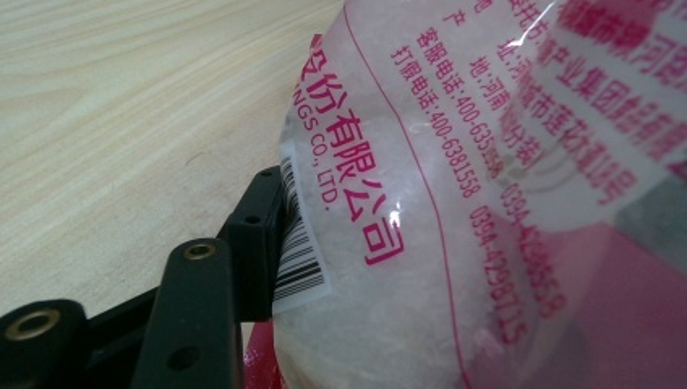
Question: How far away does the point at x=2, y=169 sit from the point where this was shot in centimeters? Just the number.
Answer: 12.4

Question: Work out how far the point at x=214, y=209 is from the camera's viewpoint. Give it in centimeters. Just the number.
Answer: 13.8

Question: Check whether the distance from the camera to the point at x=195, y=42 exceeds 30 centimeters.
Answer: No.

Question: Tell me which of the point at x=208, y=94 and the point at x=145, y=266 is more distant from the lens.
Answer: point at x=208, y=94

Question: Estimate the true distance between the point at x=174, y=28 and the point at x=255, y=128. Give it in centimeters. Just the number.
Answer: 8.2

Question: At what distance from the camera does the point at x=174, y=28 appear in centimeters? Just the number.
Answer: 19.1

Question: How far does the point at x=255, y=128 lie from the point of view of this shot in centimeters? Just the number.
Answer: 16.7

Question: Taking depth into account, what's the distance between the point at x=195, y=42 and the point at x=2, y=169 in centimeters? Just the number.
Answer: 10.6

